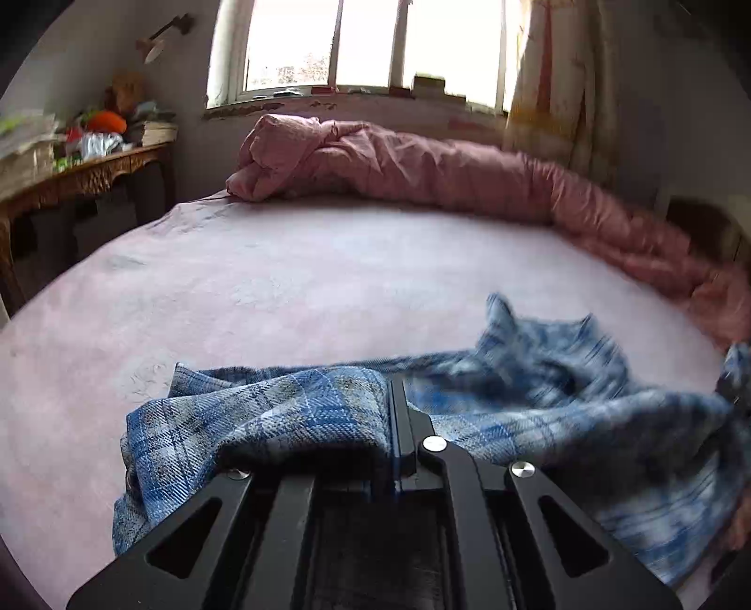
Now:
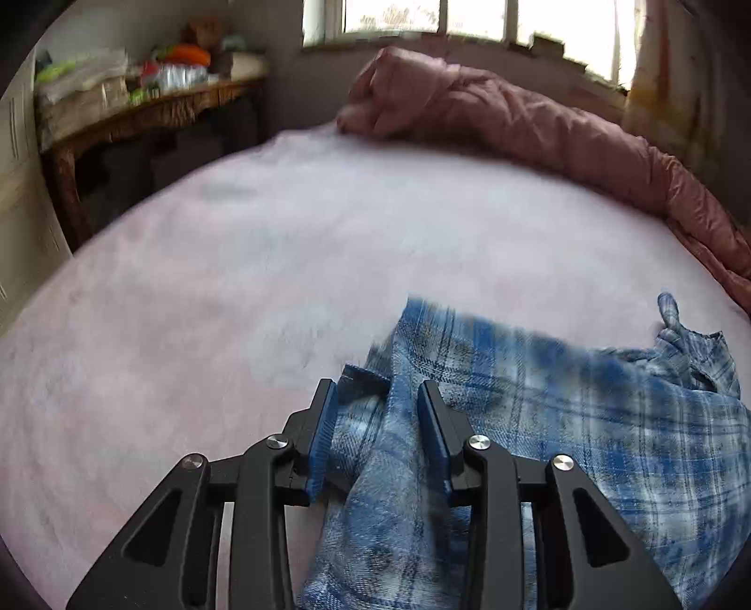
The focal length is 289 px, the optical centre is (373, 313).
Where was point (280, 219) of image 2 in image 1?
[154, 285]
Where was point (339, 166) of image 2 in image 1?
[213, 233]
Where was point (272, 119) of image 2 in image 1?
[178, 184]
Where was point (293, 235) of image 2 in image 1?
[159, 298]
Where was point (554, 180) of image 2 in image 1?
[420, 215]
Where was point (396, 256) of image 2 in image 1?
[225, 307]
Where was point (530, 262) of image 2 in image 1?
[348, 294]
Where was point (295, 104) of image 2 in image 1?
[198, 170]
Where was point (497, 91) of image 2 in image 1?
[367, 140]
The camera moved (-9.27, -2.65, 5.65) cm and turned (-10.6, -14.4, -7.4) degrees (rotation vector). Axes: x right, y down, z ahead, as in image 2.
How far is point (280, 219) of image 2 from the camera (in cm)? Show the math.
In image 1: (154, 285)
Lens distortion: too large to triangulate
Depth by eye ≈ 27.5 cm
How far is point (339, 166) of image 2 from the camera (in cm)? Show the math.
In image 1: (213, 233)
Lens distortion: too large to triangulate
Depth by eye ≈ 41.0 cm
